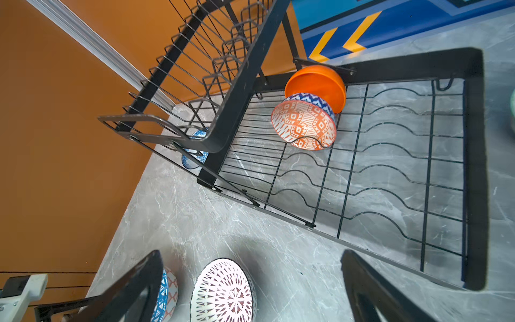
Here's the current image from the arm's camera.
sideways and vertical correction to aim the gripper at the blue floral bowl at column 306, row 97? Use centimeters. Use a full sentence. For the TCP to aim directly at the blue floral bowl at column 306, row 97, the required in-plane correction is 8.9 cm to the right and 3.7 cm up.
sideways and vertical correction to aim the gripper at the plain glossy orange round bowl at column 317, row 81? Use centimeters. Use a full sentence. For the TCP to aim directly at the plain glossy orange round bowl at column 317, row 81, the required in-plane correction is 12.5 cm to the right and 5.4 cm up.
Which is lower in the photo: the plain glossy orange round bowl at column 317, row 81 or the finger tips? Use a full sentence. In the photo, the finger tips appear lower than the plain glossy orange round bowl at column 317, row 81.
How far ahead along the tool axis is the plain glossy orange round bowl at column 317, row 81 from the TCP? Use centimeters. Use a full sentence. The approach-axis offset between the TCP and the plain glossy orange round bowl at column 317, row 81 is 29.0 cm.
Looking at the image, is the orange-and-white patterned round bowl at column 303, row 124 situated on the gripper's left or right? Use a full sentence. In this image, the orange-and-white patterned round bowl at column 303, row 124 sits on the gripper's right.
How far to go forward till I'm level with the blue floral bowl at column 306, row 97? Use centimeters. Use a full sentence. Along where the gripper points, the separation between its tips and the blue floral bowl at column 306, row 97 is 22.6 cm.
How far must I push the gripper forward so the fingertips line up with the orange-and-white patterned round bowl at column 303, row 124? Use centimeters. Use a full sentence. The approach-axis offset between the TCP and the orange-and-white patterned round bowl at column 303, row 124 is 29.4 cm.
